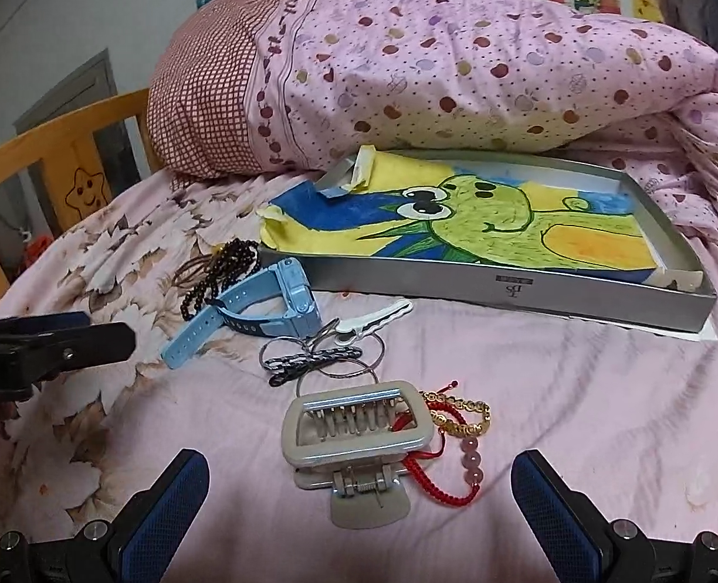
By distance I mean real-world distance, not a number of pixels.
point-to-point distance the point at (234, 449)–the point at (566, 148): 46.5 centimetres
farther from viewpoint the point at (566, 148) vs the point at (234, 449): The point at (566, 148)
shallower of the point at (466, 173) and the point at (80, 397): The point at (80, 397)
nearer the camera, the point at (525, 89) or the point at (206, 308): The point at (206, 308)
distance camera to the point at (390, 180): 41.3 centimetres
